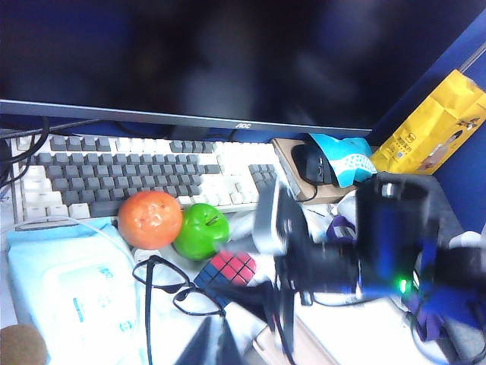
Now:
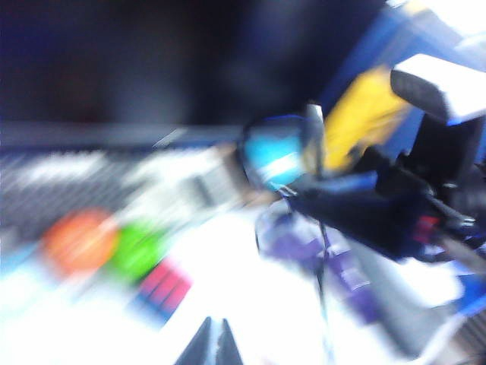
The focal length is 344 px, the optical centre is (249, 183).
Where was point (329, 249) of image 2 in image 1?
hidden
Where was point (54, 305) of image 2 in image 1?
[128, 272]
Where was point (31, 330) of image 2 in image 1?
[106, 293]
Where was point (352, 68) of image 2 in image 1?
[443, 66]
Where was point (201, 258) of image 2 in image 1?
hidden
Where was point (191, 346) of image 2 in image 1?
on the gripper
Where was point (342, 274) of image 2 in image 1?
hidden
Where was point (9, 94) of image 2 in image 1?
[111, 67]
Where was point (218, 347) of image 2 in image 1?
on the gripper
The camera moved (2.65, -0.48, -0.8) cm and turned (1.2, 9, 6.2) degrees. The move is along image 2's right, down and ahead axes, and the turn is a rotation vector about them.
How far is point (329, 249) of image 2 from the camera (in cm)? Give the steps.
Match in image 1: hidden, so can't triangulate
Depth by eye ≈ 67.9 cm
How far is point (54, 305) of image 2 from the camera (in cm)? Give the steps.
Match in image 1: (128, 272)
Lens distortion: small
Without the rotation = (128, 272) rotated by (-1.2, -9, -6.2) degrees = (74, 303)
Disparity in x = 74 - 54 = 20 px
Pixels from centre = 74 - 249 = -175 px
Depth = (focal length × move right - pixels from centre × move ahead) / disparity = (344 × 2.65 - (-175) × (-0.8)) / 20 = (911.6 - 140) / 20 = 771.6 / 20 = 38.6 cm
